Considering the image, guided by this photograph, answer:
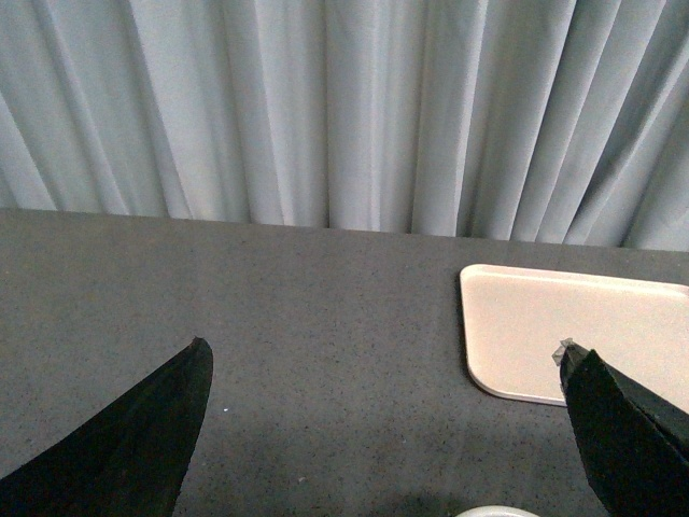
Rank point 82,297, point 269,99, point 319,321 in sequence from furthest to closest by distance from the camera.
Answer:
point 269,99 → point 82,297 → point 319,321

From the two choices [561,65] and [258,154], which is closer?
[561,65]

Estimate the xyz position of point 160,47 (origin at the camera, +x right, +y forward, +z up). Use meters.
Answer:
(-0.236, 0.549, 0.279)

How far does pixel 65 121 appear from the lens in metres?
0.650

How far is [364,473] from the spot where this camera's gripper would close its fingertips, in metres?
0.267

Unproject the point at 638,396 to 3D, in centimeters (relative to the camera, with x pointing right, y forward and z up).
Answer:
(5.4, 7.8, -2.4)

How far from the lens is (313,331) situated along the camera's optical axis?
47.4 centimetres

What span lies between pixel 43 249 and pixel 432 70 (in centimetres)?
61.0

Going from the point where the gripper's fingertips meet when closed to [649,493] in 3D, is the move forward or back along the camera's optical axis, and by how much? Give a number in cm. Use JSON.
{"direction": "back", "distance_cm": 2.9}

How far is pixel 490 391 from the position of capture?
0.397 metres

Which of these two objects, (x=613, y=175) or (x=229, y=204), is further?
(x=229, y=204)

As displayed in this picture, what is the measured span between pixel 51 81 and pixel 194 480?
0.603 m

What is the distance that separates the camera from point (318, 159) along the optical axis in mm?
655

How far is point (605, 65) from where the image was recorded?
503mm

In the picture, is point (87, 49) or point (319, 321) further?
point (87, 49)

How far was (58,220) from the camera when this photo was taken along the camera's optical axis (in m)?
0.724

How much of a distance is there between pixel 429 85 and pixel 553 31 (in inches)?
5.98

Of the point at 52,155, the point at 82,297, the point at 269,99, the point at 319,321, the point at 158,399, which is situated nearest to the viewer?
the point at 158,399

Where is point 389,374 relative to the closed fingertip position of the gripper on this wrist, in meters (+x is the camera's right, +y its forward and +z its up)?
(0.035, 0.317, -0.085)

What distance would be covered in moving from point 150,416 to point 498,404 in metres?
0.375

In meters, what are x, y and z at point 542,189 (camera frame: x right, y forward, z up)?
(0.278, 0.602, 0.107)

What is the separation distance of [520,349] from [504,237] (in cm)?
25.7

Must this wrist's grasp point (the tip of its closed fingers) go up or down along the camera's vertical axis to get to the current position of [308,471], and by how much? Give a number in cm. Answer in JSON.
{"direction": "down", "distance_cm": 13.8}

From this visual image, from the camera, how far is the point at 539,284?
0.561 metres

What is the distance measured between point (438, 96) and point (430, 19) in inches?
3.53

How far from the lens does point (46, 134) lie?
66.2cm

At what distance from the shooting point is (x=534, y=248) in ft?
2.147
